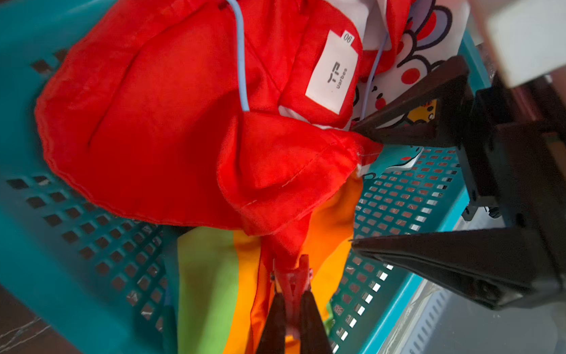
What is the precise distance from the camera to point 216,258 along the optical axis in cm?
14.0

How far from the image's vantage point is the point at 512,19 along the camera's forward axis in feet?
0.213

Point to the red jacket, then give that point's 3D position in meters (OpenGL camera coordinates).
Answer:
[151,128], at (-0.087, 0.031, -0.154)

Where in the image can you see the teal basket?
(21, 74)

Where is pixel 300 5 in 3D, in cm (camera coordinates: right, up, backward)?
(1.2, 11.1, -15.5)

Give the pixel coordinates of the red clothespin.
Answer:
[290, 275]

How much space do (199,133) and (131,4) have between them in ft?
0.230

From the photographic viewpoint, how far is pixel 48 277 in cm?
10.1

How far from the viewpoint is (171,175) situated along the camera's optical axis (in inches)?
6.28

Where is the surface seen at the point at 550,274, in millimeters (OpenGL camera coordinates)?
(95, -32, -77)

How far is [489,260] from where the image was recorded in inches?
3.51

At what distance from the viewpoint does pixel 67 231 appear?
11.9cm

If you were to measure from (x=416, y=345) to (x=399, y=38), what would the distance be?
361 mm

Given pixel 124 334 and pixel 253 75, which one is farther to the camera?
pixel 253 75

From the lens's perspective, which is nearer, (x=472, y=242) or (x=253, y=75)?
(x=472, y=242)

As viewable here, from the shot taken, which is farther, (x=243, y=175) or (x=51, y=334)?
(x=51, y=334)

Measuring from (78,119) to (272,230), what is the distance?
4.97 inches

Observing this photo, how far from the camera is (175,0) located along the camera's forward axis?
0.422 feet

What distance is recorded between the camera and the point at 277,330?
7.3 centimetres
